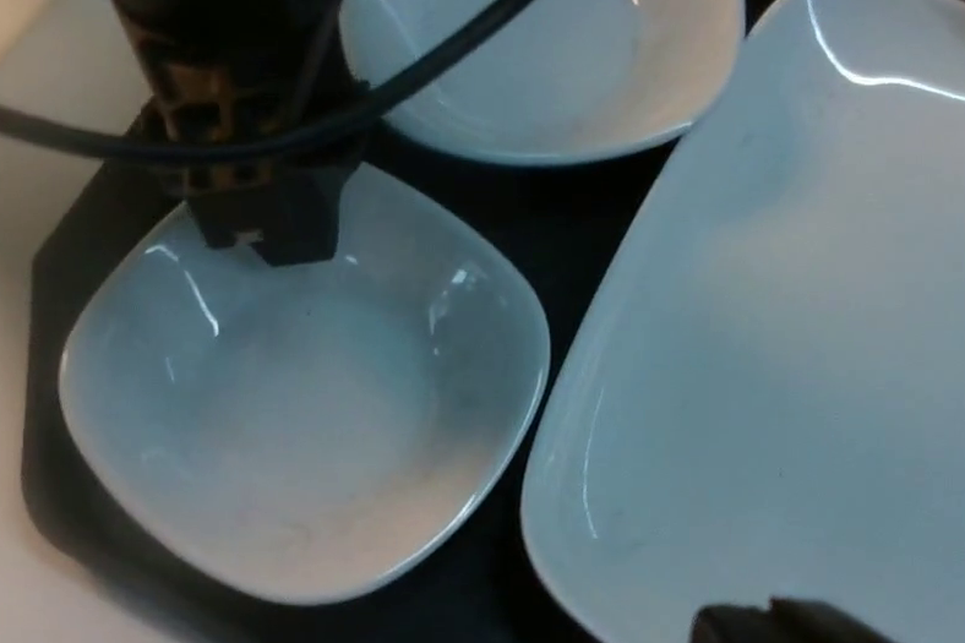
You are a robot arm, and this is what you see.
From what you can see, is the plate at (301, 399) narrow enough to fit between fingers opened to 0.05 meters? Answer in JSON. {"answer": false}
Which horizontal direction must the plate at (301, 399) itself travel to be centred in the picture? Answer in JSON. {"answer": "right"}
